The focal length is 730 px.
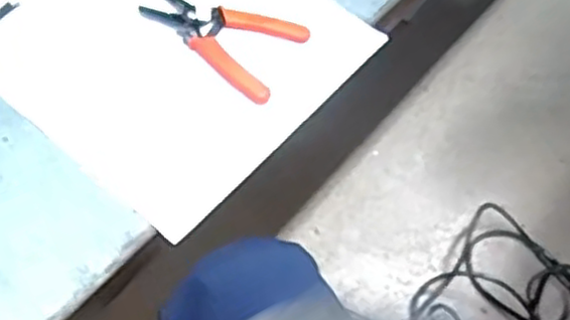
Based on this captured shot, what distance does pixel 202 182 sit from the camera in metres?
0.591

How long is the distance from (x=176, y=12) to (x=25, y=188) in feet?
0.746

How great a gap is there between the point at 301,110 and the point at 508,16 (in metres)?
0.933

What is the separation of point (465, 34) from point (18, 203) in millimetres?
1074

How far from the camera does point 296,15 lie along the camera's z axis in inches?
27.95

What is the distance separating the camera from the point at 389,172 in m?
1.207

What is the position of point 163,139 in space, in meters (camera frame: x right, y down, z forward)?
(-0.102, -0.017, 0.611)

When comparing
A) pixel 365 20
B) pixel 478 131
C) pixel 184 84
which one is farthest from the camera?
pixel 478 131

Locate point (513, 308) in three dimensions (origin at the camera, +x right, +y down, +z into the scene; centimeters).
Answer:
(32.2, 21.3, 109.1)

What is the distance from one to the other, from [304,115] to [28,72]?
243 millimetres

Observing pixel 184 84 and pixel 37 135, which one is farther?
pixel 184 84

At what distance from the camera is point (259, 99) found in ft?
2.119

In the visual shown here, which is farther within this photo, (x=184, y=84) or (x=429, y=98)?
(x=429, y=98)

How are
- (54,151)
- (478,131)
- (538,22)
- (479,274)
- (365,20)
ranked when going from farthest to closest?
1. (538,22)
2. (478,131)
3. (479,274)
4. (365,20)
5. (54,151)

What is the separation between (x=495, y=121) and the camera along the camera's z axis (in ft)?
4.257

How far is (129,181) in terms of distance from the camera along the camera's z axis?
577 millimetres

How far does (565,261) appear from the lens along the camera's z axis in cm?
117.4

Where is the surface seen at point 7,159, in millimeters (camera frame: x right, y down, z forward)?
(-223, -1, 569)

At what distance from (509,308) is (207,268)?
68.1 centimetres

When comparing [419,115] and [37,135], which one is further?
[419,115]

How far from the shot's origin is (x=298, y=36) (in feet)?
2.286

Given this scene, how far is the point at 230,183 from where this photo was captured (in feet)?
1.961
